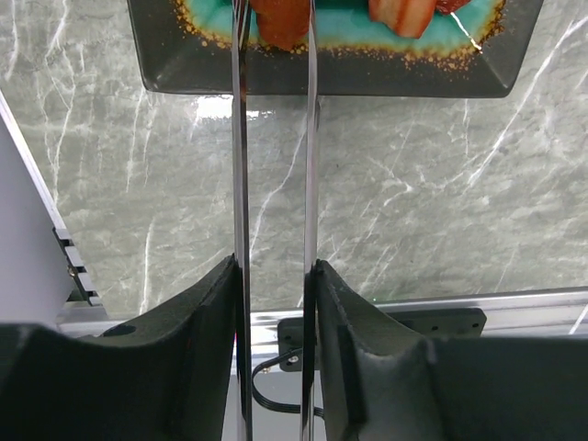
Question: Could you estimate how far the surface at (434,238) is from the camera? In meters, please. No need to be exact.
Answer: Its depth is about 0.30 meters.

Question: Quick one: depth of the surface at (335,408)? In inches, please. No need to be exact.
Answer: I'd say 3 inches.

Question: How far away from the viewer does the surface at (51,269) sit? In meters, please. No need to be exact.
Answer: Approximately 0.31 meters.

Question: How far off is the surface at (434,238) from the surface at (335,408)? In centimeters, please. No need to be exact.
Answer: I get 25 centimeters.

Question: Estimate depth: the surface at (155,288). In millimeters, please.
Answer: It's about 312 millimeters away.

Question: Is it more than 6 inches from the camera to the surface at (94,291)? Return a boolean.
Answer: True

